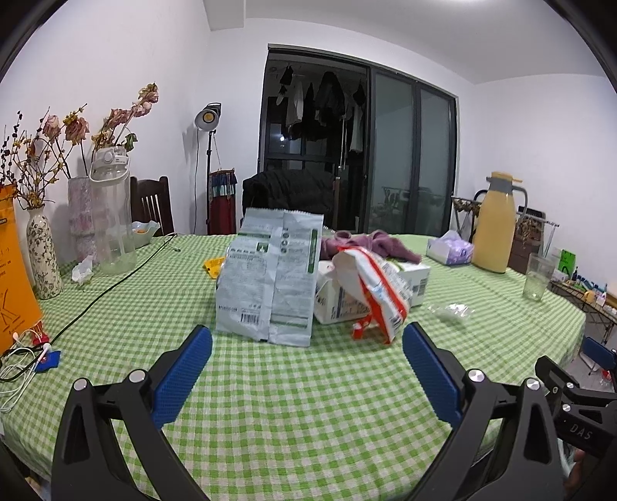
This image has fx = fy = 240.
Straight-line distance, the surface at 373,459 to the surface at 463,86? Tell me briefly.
Looks like 142.9in.
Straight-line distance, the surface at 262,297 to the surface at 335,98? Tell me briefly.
Looks like 120.3in.
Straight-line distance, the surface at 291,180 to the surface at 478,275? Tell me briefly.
Looks like 40.1in.
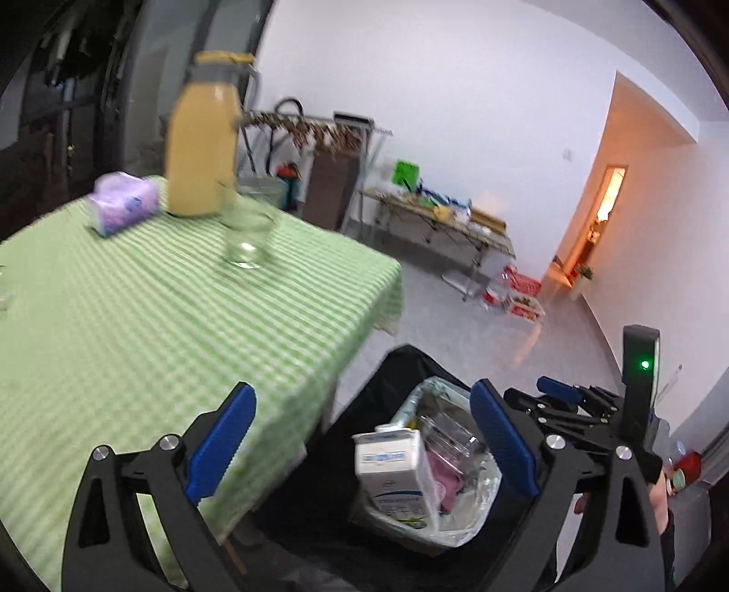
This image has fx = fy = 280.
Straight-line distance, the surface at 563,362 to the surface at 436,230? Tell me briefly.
Looks like 57.0in.
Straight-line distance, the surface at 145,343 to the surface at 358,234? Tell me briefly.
Looks like 90.8in.
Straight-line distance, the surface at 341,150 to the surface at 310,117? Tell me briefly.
Looks like 15.0in.
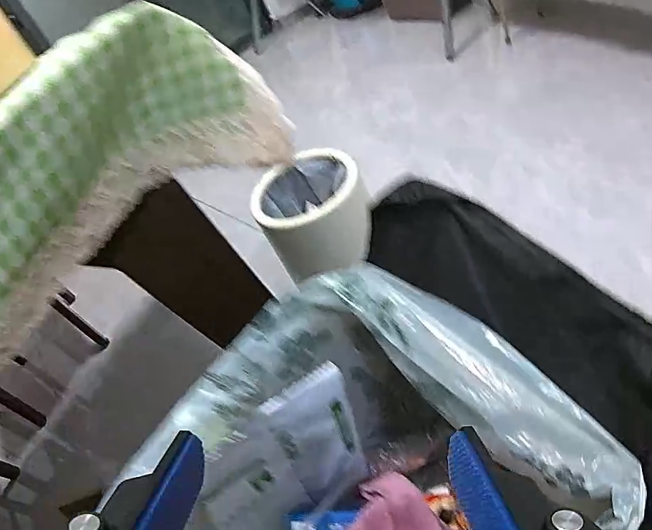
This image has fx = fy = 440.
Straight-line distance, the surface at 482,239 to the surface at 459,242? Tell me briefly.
Looks like 0.8in.
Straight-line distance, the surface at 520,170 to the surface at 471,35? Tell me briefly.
Looks like 37.5in.
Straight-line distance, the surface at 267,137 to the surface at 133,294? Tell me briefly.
Looks like 49.0in.
